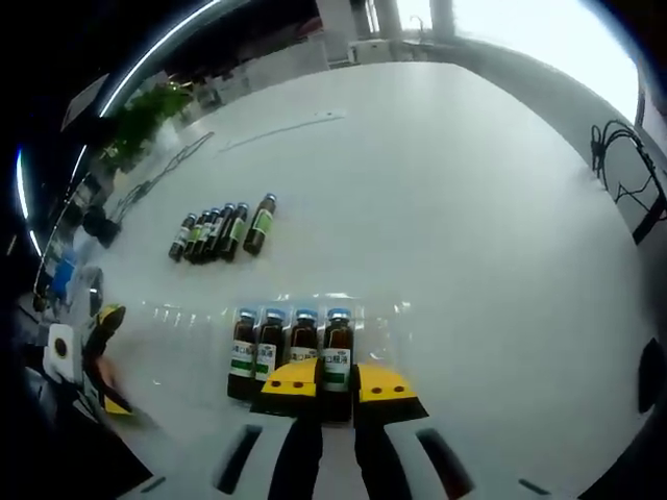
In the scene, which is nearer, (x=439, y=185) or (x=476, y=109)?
(x=439, y=185)

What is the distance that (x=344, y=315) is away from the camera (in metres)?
0.127

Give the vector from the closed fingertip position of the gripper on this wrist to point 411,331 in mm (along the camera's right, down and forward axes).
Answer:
(31, -6, 7)

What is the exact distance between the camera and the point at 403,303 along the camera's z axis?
0.477 ft

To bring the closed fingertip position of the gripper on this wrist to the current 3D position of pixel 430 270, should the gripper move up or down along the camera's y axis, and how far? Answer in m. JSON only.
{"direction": "up", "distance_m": 0.045}

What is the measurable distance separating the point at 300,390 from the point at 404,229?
14.4cm

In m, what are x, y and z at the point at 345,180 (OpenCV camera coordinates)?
(-0.001, -0.081, 0.225)

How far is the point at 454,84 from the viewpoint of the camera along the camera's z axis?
0.377m

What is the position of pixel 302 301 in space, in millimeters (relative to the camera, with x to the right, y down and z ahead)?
(-33, 34, 162)

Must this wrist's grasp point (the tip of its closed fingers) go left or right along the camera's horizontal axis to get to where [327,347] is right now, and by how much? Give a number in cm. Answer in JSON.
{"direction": "left", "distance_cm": 2.1}

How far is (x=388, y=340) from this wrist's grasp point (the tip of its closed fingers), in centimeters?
1.8

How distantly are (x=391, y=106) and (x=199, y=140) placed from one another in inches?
22.78

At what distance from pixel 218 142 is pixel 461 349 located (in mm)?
597

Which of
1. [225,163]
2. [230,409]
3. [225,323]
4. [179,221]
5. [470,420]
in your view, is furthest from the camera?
[225,163]

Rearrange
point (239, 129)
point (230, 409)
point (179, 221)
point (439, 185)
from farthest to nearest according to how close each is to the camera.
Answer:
1. point (239, 129)
2. point (179, 221)
3. point (439, 185)
4. point (230, 409)

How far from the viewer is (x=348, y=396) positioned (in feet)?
0.326

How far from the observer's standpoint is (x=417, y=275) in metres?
0.154

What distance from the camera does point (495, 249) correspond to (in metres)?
0.149

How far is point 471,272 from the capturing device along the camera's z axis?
145 mm

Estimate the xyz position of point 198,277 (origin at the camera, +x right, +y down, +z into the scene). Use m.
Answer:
(-0.159, 0.023, 0.199)

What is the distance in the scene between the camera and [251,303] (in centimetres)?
16.9

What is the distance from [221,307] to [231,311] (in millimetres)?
15

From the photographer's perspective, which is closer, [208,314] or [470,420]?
[470,420]

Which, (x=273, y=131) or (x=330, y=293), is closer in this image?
(x=330, y=293)

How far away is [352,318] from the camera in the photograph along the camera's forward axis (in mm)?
148

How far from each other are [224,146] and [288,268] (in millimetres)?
393

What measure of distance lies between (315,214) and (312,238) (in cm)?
2.9
